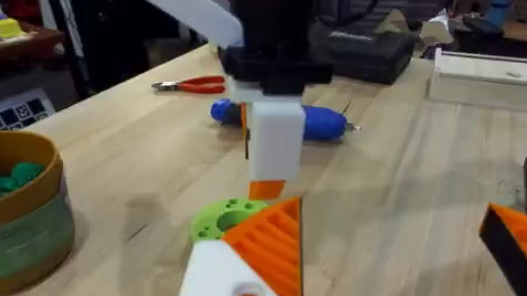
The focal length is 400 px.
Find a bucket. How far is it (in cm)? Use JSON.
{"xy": [10, 234], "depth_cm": 32.2}
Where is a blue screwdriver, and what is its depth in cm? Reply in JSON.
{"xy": [327, 125], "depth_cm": 56.3}
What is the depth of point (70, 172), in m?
0.512
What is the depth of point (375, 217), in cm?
45.2
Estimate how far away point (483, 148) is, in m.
0.586
